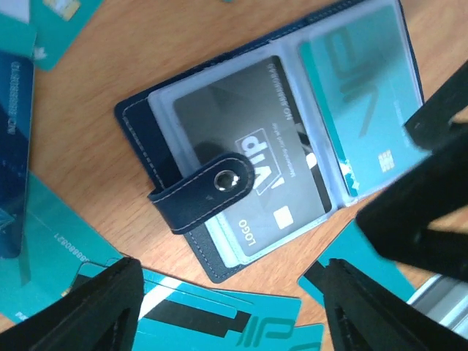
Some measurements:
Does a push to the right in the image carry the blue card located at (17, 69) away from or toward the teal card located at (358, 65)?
toward
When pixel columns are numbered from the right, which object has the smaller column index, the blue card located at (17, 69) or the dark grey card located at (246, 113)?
the dark grey card
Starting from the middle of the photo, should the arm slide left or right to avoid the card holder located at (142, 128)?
right
